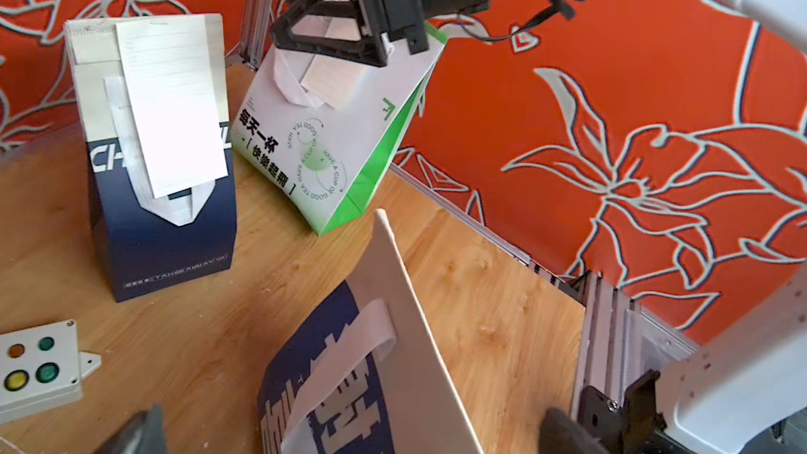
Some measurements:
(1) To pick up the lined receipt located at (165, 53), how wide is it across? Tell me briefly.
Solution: It's about 6.9 cm across.
